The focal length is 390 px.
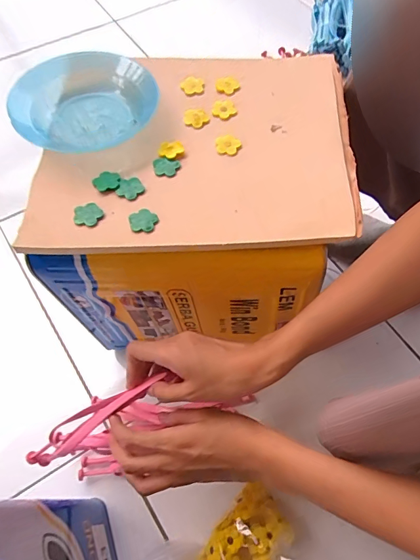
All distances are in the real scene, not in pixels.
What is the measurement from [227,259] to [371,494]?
0.714 ft

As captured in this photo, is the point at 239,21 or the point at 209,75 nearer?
the point at 209,75

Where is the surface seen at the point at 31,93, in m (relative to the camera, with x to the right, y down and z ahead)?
(-0.156, -0.165, 0.404)

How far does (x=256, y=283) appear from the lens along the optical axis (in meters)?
0.368

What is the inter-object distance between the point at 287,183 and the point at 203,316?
0.540 feet

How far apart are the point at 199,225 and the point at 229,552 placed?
32.2 cm

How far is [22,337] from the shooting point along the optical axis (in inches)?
29.78

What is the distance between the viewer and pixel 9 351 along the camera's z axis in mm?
754

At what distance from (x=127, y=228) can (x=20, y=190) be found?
3.891ft

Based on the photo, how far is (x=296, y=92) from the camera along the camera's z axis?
0.404 metres

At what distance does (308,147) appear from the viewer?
1.226ft

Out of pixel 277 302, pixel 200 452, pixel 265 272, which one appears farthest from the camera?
pixel 277 302

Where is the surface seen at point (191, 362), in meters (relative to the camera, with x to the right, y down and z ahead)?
(-0.013, 0.069, 0.319)

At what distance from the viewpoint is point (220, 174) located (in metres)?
0.367

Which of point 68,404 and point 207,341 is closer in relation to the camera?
point 207,341

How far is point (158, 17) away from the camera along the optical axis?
948 millimetres

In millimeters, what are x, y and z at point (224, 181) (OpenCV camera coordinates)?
(16, -86, 363)

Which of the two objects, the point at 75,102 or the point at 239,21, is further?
the point at 239,21

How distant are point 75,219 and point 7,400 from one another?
0.562 m

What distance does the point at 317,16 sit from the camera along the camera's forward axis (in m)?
0.829

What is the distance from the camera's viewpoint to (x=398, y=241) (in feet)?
0.942

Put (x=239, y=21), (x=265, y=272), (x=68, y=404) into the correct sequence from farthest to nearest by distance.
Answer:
1. (x=239, y=21)
2. (x=68, y=404)
3. (x=265, y=272)

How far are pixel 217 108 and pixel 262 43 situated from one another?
781 mm
